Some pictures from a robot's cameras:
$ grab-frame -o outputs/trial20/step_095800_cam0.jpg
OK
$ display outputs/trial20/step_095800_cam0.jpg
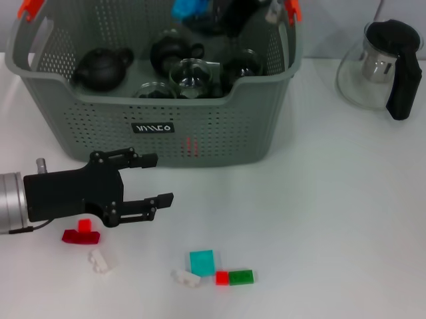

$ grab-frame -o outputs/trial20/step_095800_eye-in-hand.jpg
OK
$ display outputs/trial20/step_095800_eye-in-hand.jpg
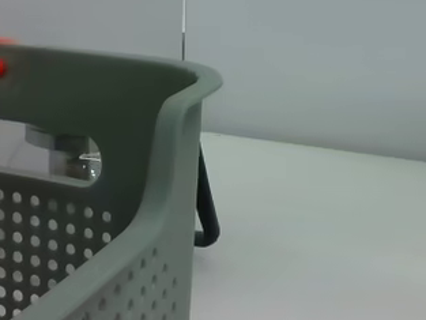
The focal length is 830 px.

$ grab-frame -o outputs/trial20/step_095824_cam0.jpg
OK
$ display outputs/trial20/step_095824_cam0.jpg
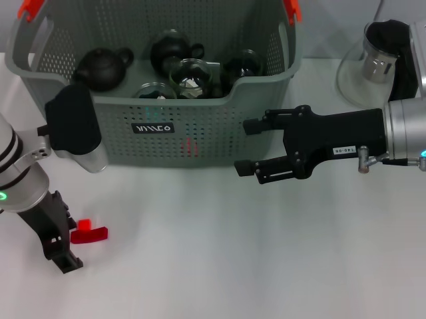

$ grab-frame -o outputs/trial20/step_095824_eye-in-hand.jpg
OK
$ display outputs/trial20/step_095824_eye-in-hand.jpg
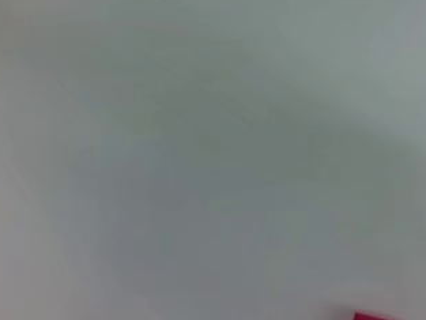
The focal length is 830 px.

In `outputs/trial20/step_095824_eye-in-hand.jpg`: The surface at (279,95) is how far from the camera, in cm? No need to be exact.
20 cm
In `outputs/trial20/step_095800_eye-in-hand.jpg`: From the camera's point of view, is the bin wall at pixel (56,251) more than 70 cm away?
nope
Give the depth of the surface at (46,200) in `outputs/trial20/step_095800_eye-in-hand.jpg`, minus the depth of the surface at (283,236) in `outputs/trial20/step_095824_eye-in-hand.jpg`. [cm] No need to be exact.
20 cm
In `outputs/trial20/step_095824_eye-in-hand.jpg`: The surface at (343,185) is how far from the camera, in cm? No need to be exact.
20 cm
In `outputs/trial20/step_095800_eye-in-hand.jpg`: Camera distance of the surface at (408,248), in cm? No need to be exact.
64 cm
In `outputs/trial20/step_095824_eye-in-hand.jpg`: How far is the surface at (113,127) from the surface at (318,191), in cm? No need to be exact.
5 cm
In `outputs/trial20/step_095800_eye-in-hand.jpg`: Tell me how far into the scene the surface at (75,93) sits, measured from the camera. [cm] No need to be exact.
37 cm
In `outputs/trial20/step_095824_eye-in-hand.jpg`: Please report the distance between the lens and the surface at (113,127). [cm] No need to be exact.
19 cm
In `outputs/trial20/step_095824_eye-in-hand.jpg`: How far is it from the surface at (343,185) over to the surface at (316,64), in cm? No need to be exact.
3 cm
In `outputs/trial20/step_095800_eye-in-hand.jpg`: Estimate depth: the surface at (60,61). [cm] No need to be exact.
37 cm
